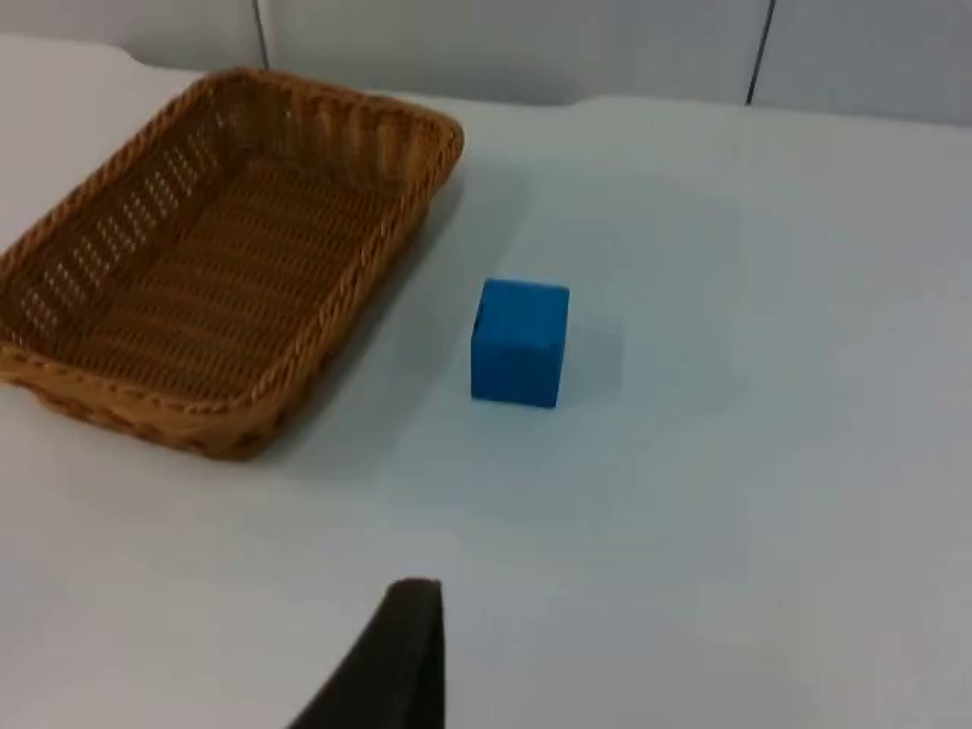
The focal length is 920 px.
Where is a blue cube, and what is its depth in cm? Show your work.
Position in the image: (520, 342)
Edges: (511, 402), (525, 283)
Apparent size = √((525 − 511)² + (402 − 283)²) = 120 px
Actual size ≈ 6.8 cm
Distance from the camera = focal length × actual size ÷ apparent size = 920 × 6.8 ÷ 120 = 52.1 cm
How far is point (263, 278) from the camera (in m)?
0.58
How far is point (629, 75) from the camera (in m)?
0.73
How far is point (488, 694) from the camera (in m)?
0.41
